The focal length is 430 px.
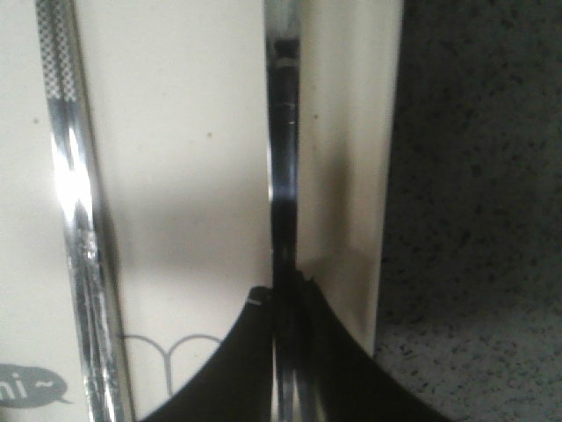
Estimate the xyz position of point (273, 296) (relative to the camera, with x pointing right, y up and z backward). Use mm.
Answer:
(-1, -27, -121)

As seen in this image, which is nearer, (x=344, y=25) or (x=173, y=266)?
(x=344, y=25)

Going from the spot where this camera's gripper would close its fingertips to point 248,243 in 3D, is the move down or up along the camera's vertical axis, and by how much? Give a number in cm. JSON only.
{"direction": "up", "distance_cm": 2.0}

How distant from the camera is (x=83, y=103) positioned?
11.5 cm

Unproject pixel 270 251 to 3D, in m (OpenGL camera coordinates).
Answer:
(-0.002, -0.015, -0.127)

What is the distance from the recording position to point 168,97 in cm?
11.4

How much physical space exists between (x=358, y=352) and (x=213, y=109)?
2.75 inches

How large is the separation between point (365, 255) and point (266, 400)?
5.9cm

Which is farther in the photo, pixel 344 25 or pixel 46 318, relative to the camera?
pixel 46 318

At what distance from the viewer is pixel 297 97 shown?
0.111 m

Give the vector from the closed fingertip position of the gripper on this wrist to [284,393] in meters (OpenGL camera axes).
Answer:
(-0.001, -0.023, -0.009)

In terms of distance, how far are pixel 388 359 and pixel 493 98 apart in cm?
8.3

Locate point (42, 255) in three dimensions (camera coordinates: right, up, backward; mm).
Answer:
(-70, -16, -129)

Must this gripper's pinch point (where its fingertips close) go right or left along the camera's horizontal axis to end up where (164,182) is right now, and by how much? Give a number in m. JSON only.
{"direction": "left", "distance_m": 0.035}

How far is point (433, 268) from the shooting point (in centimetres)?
12.8

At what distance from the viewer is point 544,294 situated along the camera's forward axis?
0.129 metres

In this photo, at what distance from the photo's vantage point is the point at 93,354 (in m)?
0.139

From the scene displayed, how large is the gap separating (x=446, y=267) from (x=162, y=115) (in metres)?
0.092

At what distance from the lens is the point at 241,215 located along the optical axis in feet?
0.405

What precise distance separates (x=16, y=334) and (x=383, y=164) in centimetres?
12.5

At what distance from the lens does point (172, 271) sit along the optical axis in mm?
130

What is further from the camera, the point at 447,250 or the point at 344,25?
the point at 447,250

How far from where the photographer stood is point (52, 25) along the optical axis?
109 millimetres

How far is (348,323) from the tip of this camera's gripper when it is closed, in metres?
0.026

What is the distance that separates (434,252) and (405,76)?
2.00 inches
